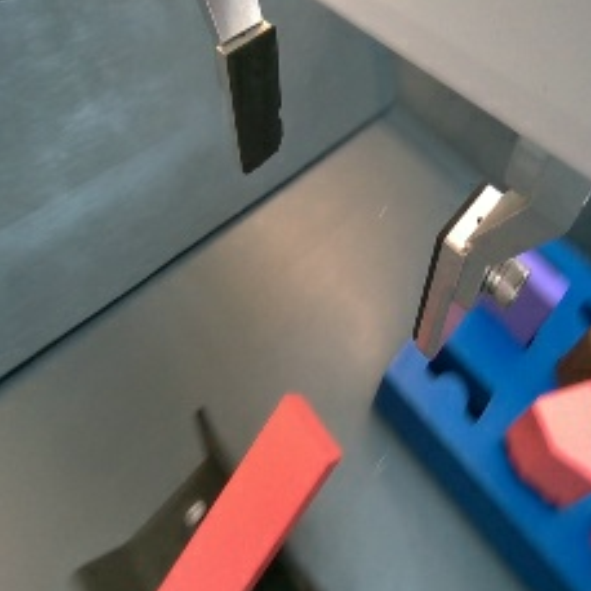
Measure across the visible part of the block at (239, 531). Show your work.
Actual size ≈ 4.5 cm
Opposite edges: (209, 511), (274, 554)
Size in pixels = sqrt((274 - 209)^2 + (554 - 511)^2) = 78 px
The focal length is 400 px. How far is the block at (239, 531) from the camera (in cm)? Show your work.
Distance from the camera = focal length * actual size / size in pixels = 400 * 4.5 / 78 = 23.1 cm
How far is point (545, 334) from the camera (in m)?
0.362
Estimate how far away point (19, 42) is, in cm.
32.8
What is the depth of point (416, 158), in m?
0.525
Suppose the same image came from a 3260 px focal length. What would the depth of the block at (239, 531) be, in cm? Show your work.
Distance from the camera = focal length * actual size / size in pixels = 3260 * 4.5 / 78 = 188.1 cm
